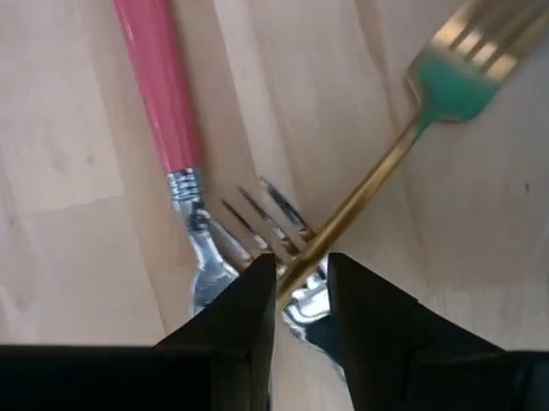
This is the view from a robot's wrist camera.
Which way must you shift to be aligned with the red-handled fork @ (160,92): left or right?
[A] right
[B] left
B
Check the distance from my fingertips to the gold fork @ (391,152).
[A] 47 millimetres
[B] 72 millimetres
[C] 175 millimetres
[D] 112 millimetres
A
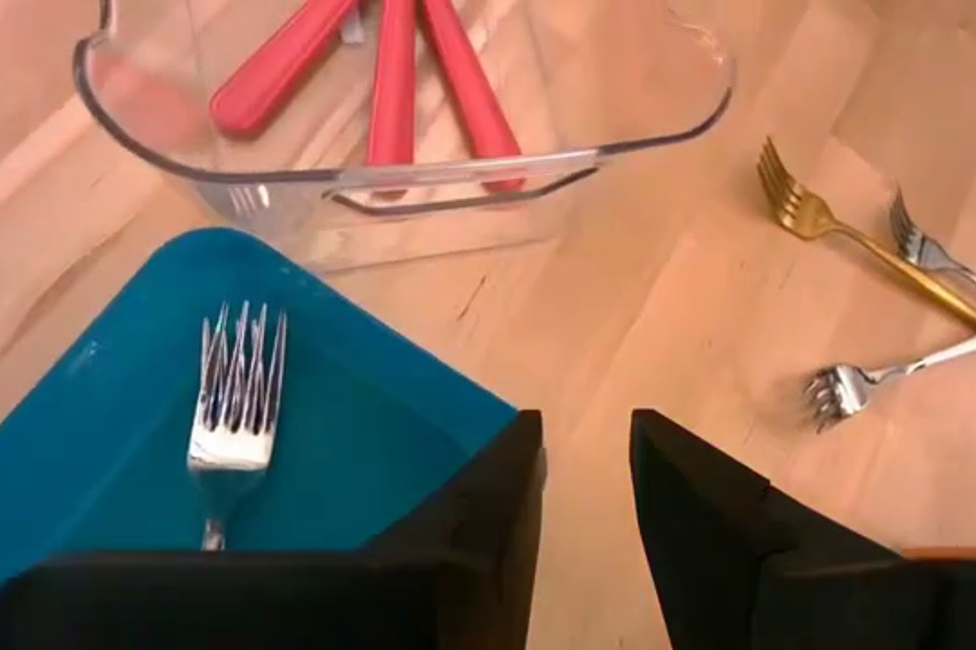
Which way must you shift to be aligned with the blue container @ (55,488): left or right?
[A] left
[B] right
A
